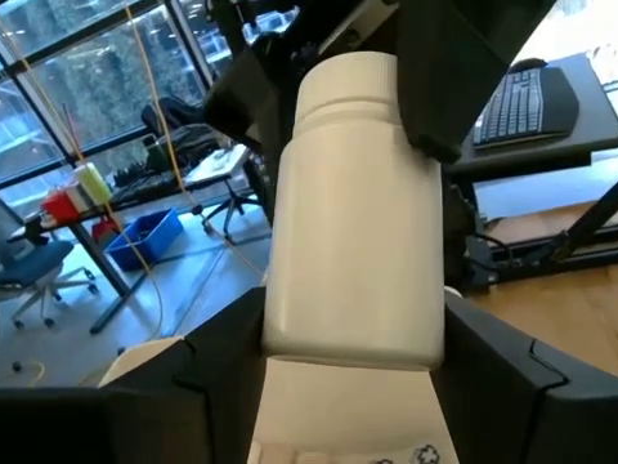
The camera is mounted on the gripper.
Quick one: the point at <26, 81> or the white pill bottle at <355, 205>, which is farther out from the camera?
point at <26, 81>

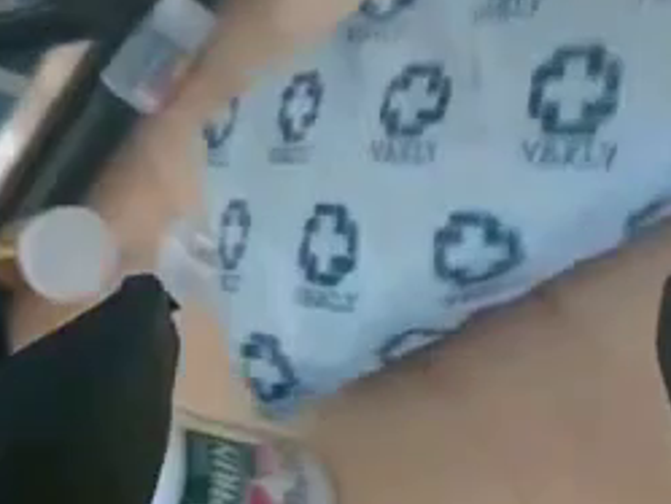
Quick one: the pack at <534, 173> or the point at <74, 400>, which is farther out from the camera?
pack at <534, 173>

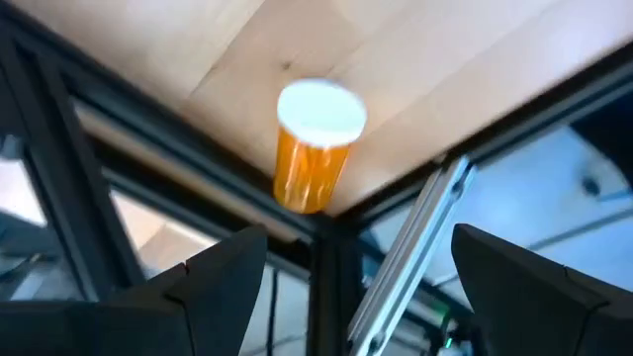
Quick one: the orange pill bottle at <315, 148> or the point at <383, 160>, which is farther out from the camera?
point at <383, 160>

